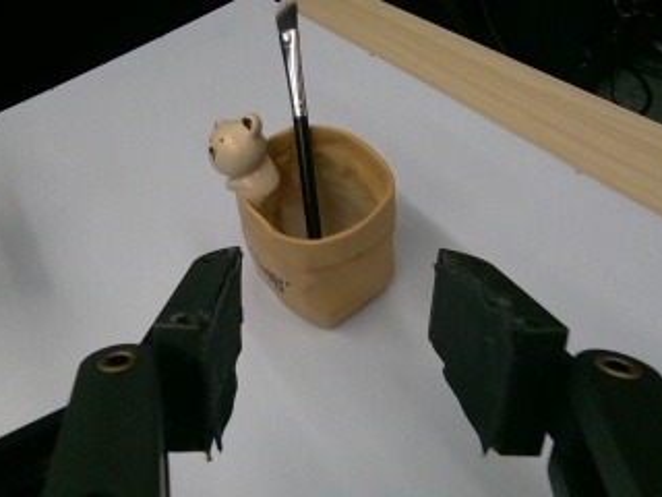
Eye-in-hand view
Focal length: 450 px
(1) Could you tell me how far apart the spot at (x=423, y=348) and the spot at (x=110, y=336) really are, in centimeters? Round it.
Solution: 18 centimeters
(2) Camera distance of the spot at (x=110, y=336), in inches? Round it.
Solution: 10 inches
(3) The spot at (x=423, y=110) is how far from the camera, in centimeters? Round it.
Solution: 35 centimeters
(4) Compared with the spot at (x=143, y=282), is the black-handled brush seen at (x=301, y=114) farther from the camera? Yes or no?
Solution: No
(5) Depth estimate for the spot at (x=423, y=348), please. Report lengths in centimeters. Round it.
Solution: 23 centimeters
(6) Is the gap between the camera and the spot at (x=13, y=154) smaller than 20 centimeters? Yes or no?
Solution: No
